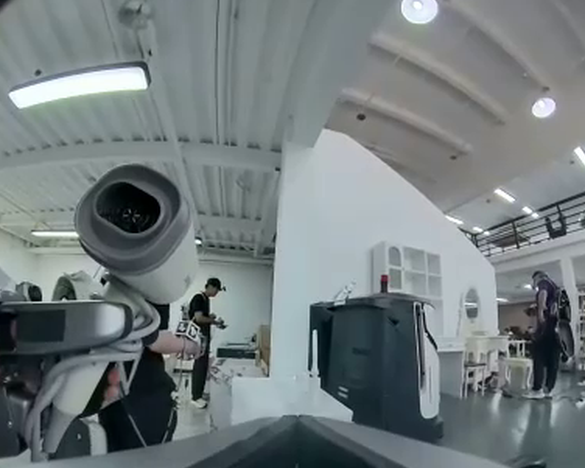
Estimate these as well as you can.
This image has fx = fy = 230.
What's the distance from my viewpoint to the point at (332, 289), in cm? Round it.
257 cm
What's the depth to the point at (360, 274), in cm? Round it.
275 cm
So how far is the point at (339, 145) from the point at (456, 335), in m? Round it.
3.25 m
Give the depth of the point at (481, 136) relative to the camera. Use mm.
5300 mm
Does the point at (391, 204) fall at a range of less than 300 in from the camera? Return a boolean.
true
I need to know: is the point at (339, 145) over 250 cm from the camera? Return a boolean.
true
